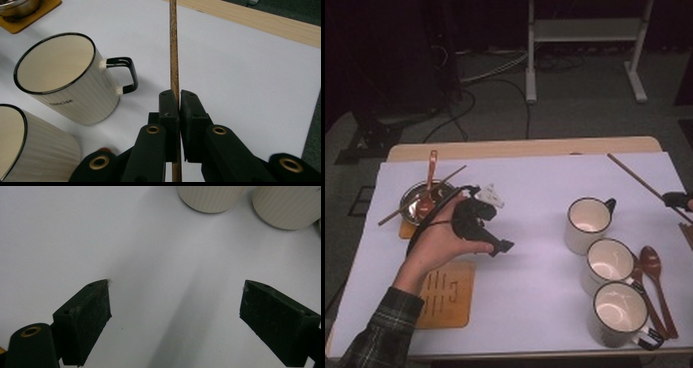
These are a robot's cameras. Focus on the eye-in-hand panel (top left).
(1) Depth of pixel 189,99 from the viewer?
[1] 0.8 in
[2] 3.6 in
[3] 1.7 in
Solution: [2] 3.6 in
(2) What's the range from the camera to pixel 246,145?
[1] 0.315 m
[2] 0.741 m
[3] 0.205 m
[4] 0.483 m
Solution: [3] 0.205 m
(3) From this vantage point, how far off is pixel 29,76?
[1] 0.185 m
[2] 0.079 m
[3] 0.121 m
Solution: [1] 0.185 m
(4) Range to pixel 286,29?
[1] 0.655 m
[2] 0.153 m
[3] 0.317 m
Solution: [3] 0.317 m
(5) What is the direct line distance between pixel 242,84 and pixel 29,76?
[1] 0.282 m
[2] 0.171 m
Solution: [1] 0.282 m
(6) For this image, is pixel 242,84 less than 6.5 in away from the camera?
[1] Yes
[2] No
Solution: [2] No
